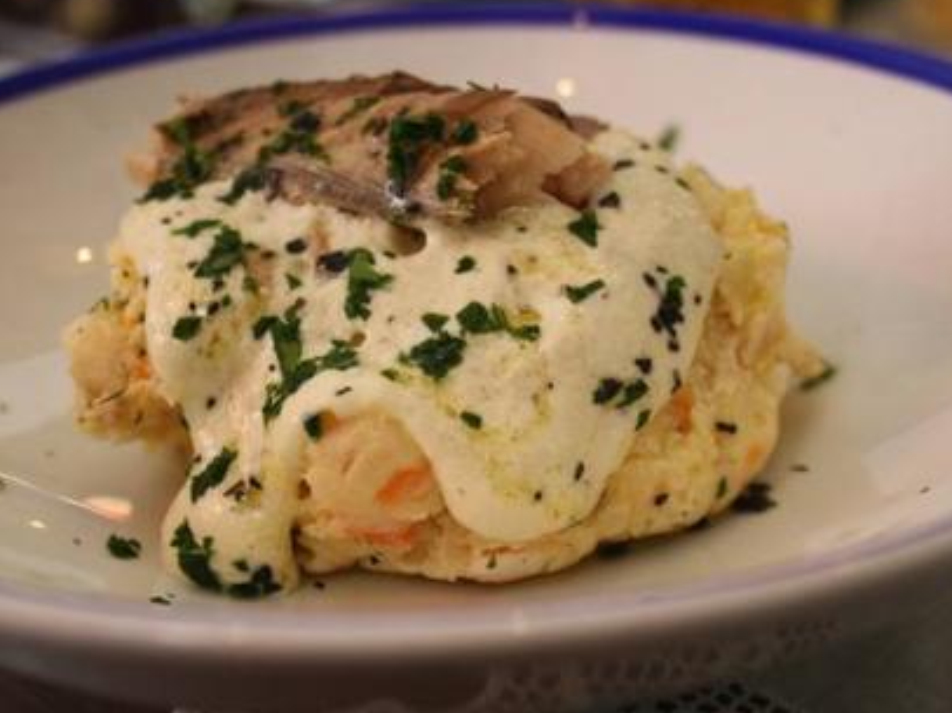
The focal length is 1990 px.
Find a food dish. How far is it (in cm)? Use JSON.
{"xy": [432, 334], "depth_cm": 30.8}
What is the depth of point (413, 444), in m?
0.299
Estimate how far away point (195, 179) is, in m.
0.353
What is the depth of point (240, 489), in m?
0.311
